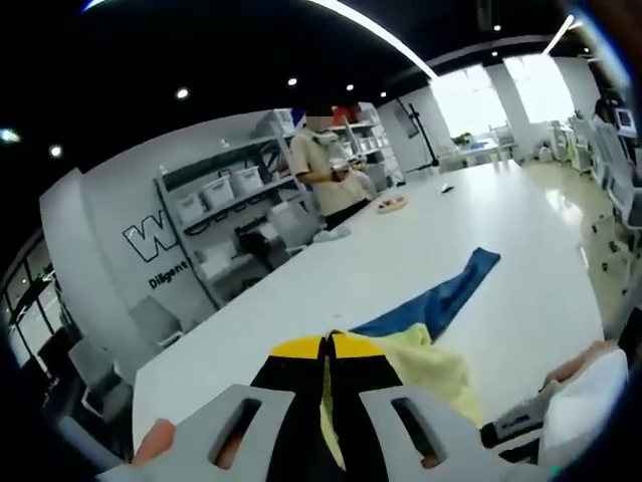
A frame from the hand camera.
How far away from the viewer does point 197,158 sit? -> 1.743 m
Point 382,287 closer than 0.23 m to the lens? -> Nope
